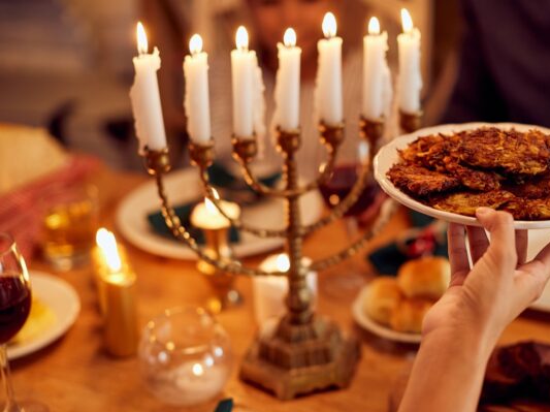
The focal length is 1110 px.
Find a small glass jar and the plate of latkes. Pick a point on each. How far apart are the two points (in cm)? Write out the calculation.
Small glass jar: at (185, 356), depth ~ 97.4 cm
Plate of latkes: at (502, 175), depth ~ 85.1 cm
Offset across the image ~ 30.8 cm
Depth offset = 97.4 - 85.1 = 12.3 cm
Total distance = sqrt(offset across the image**2 + depth offset**2) = sqrt(30.8**2 + 12.3**2) = 33.2 cm
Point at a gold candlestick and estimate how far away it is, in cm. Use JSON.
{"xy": [301, 328], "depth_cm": 102.5}
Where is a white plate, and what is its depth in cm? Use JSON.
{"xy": [413, 203], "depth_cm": 80.9}
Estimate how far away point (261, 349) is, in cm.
102.4
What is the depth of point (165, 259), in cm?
124.5
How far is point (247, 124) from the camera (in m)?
0.94
